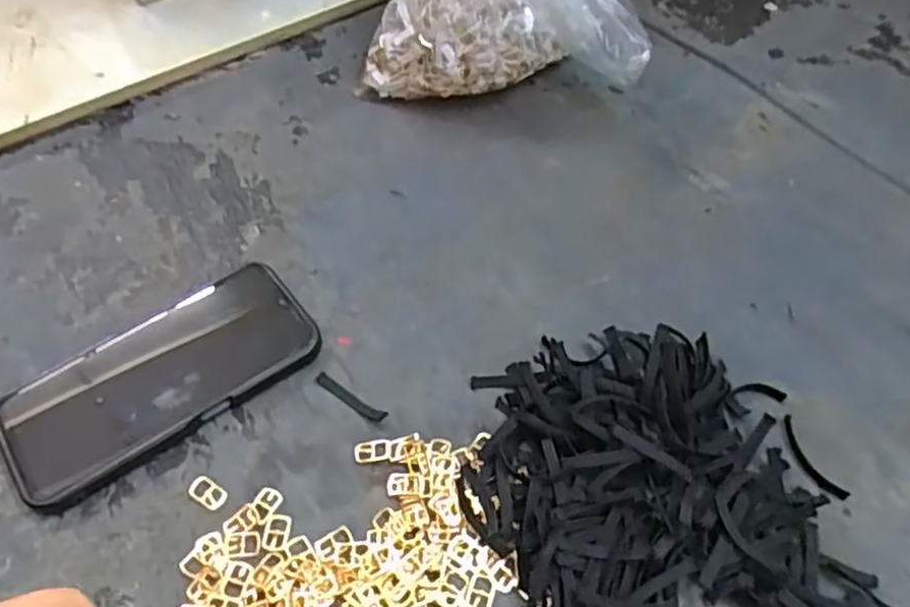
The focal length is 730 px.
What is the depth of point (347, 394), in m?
0.39
